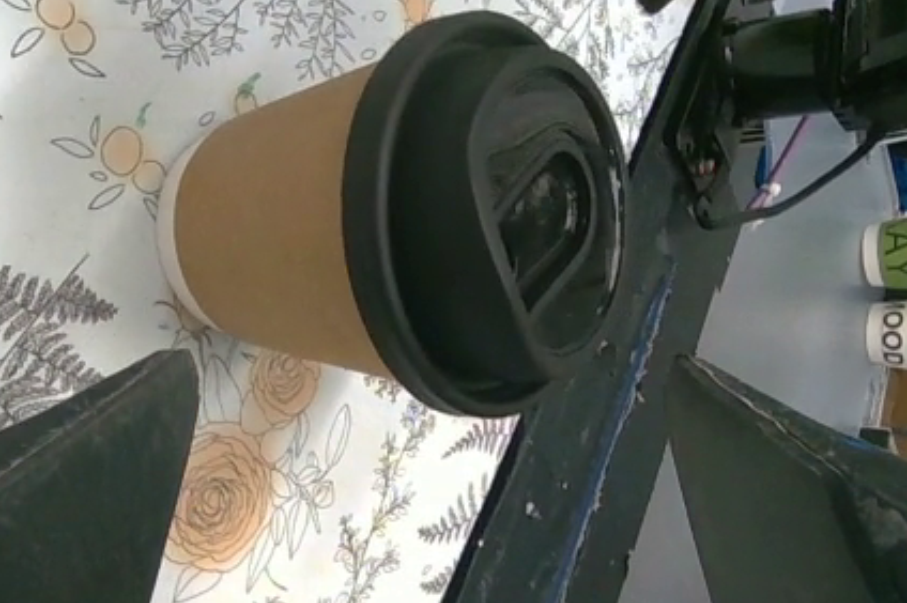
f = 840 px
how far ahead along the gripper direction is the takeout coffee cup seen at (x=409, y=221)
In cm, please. Roughly 2.5 cm
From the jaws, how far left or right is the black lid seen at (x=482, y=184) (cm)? Right 0.9 cm
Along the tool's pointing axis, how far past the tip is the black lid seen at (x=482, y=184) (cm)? Roughly 2.9 cm
